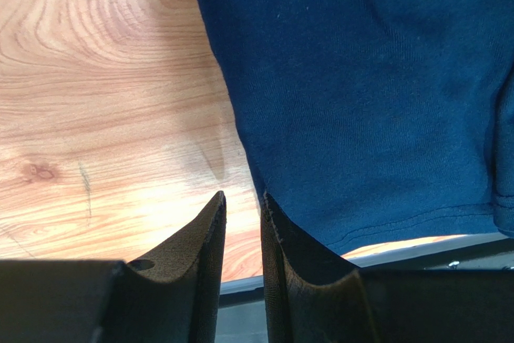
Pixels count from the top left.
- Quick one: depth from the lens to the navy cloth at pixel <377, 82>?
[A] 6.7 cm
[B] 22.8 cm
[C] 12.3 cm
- C
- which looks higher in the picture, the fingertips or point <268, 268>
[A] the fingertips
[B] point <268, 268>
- A
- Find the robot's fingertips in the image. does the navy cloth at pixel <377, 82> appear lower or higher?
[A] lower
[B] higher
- B
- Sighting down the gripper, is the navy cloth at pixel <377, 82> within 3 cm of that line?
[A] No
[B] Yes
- A
